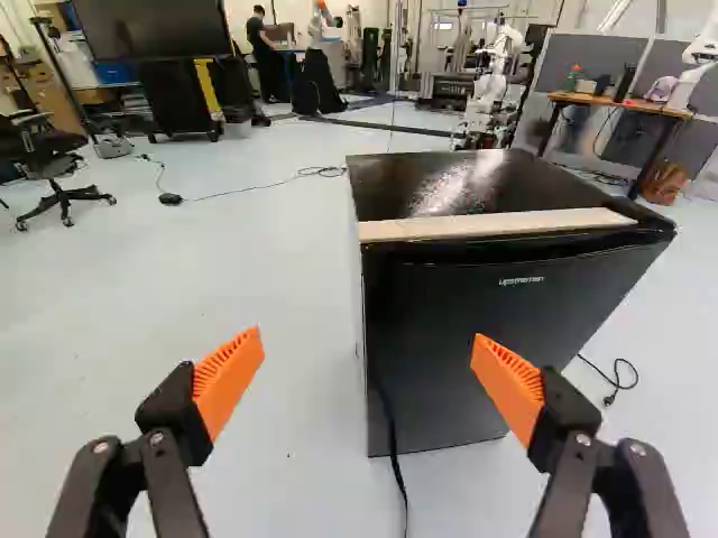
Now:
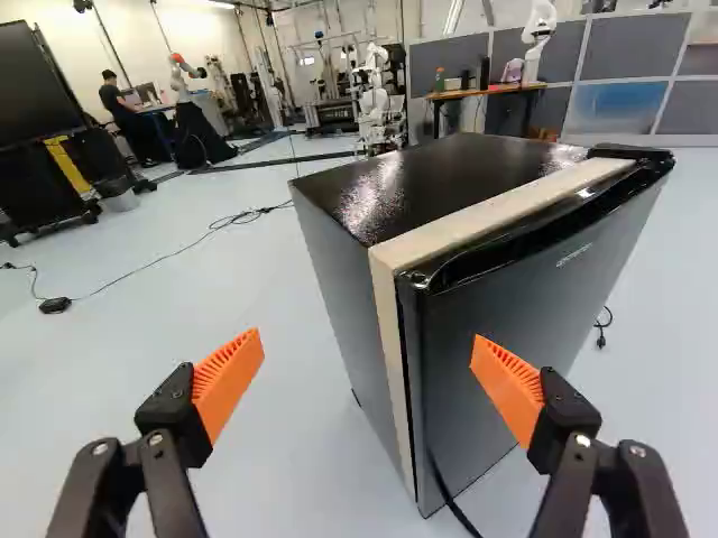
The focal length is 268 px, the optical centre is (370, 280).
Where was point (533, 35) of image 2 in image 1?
[694, 56]
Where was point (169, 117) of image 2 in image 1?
[299, 59]
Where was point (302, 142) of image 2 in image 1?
[408, 111]
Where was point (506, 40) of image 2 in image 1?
[665, 53]
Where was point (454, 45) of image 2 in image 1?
[601, 45]
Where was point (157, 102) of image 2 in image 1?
[292, 43]
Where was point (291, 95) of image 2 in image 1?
[416, 59]
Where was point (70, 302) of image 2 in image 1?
[181, 200]
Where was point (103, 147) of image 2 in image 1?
[238, 76]
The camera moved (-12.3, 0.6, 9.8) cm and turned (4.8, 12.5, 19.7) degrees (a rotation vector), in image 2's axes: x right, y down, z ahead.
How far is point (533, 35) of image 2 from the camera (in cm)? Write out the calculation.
Match in image 1: (694, 56)
Lens distortion: too large to triangulate
Estimated depth ≈ 203.5 cm
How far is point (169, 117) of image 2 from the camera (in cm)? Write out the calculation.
Match in image 1: (299, 59)
Lens distortion: small
With the camera's turn undone = (299, 59) rotated by (-4.8, -12.5, -19.7) degrees = (166, 119)
Disparity in x = 166 − 169 = -3 px, too small to triangulate
Estimated depth ≈ 462.1 cm
